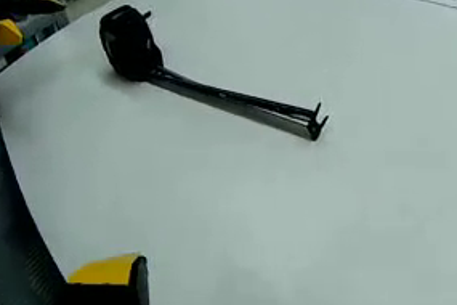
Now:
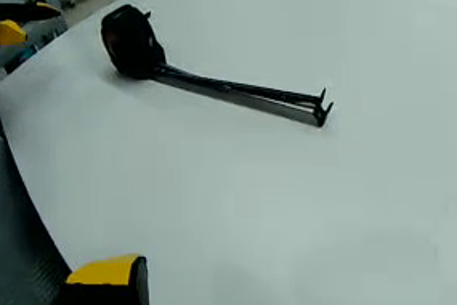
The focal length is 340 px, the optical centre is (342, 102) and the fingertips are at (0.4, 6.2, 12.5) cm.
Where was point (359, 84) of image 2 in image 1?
[357, 97]
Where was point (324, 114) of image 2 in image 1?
[319, 128]
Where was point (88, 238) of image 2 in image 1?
[85, 238]
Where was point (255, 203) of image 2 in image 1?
[247, 215]
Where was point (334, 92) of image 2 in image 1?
[330, 104]
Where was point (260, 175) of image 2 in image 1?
[253, 187]
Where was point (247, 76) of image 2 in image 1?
[244, 85]
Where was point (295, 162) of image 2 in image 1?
[290, 173]
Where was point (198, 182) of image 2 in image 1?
[190, 191]
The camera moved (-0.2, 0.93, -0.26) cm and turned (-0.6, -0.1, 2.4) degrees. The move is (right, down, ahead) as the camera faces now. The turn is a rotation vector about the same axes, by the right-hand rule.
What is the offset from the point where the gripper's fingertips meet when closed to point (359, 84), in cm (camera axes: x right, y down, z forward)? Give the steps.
Same point in image 1: (357, 97)
Lens distortion: small
Corrected for the turn = (357, 97) rotated by (0.6, 0.1, -2.4) degrees = (357, 93)
Parallax in y = 93 - 84 = 9 px, too small to triangulate
Depth ≈ 33.2 cm
Right of the camera = (x - centre x) × depth / focal length = (359 - 342) × 33.2 / 340 = 1.7 cm
Down from the camera = (y - centre y) × depth / focal length = (84 - 102) × 33.2 / 340 = -1.8 cm
From the fingertips = (right, down, depth) - fingertips = (1.7, -1.8, 33.2) - (0.4, 6.2, 12.5) = (1.3, -8.0, 20.7) cm
Between the fingers? no
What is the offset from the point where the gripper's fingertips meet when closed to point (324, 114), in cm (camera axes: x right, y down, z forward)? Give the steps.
Same point in image 1: (319, 128)
Lens distortion: small
Corrected for the turn = (319, 128) rotated by (0.6, 0.1, -2.4) degrees = (321, 125)
Parallax in y = 125 - 114 = 11 px
Pixels from centre = 125 - 102 = 23 px
Depth = (focal length × move down - pixels from centre × move ahead) / parallax = (340 × 0.93 - 23 × (-0.26)) / 11 = (316.2 - (-5.98)) / 11 = 322.18 / 11 = 29.3 cm
Right of the camera = (x - centre x) × depth / focal length = (324 - 342) × 29.3 / 340 = -1.6 cm
Down from the camera = (y - centre y) × depth / focal length = (114 - 102) × 29.3 / 340 = 1.0 cm
From the fingertips = (right, down, depth) - fingertips = (-1.6, 1.0, 29.3) - (0.4, 6.2, 12.5) = (-2.0, -5.2, 16.8) cm
Between the fingers? no
